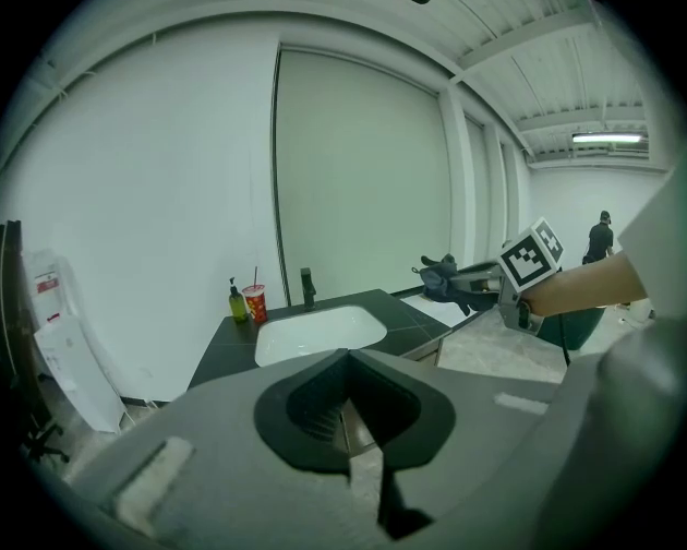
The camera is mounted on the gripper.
Along the camera's viewing axis, pixel column 337, row 260 is 107.8 cm out.
Along the camera's viewing axis, pixel column 321, row 264 is 104.8 cm out.
Along the camera's viewing axis, pixel column 447, row 229 is 136.7 cm out.
Along the camera's viewing axis, pixel column 303, row 300 is 106.5 cm out.
